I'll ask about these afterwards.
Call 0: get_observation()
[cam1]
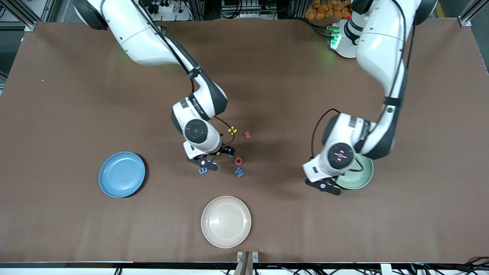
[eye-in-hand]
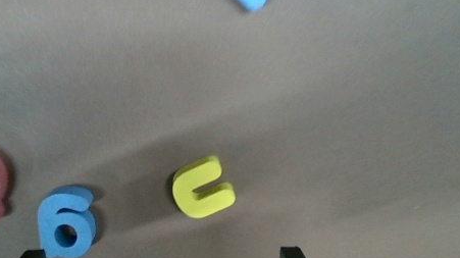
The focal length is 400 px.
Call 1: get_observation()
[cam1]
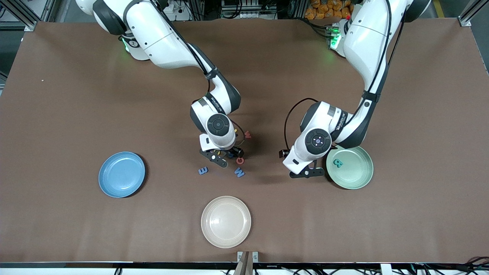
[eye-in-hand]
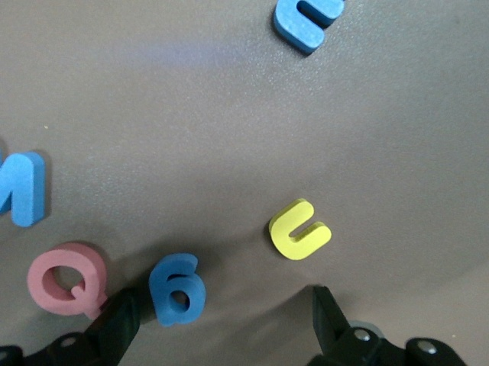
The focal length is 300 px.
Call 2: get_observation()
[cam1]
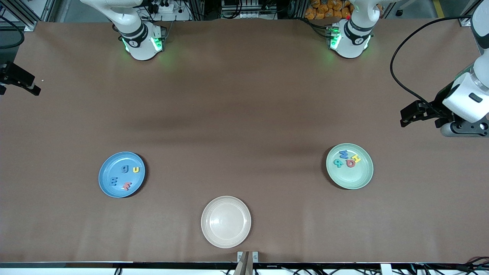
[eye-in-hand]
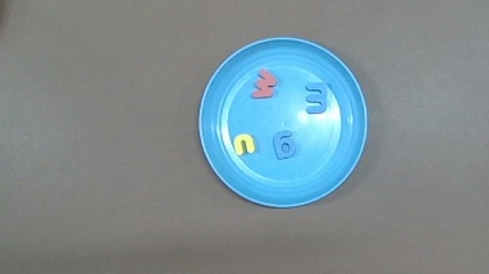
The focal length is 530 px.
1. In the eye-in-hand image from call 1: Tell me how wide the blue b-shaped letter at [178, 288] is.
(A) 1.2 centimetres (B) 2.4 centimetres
(B) 2.4 centimetres
